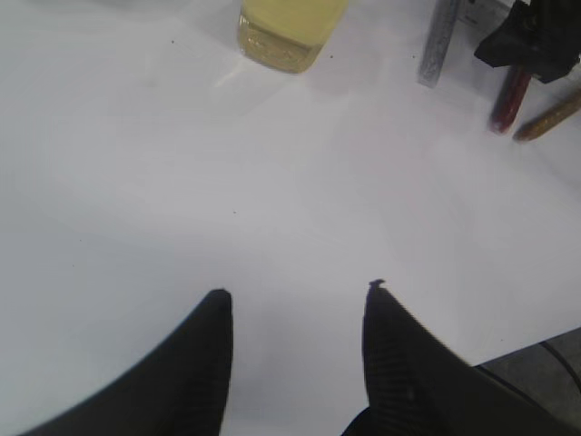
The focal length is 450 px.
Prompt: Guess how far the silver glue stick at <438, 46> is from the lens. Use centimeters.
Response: It's roughly 34.4 centimeters from the lens.

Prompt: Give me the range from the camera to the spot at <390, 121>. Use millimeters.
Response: 343 millimeters from the camera.

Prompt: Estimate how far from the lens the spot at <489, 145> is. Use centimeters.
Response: The depth is 35.7 centimeters.

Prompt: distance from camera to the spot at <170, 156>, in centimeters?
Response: About 31.0 centimeters.

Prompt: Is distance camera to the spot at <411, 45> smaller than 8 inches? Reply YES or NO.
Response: NO.

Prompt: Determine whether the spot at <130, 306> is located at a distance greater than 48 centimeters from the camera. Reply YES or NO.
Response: NO.

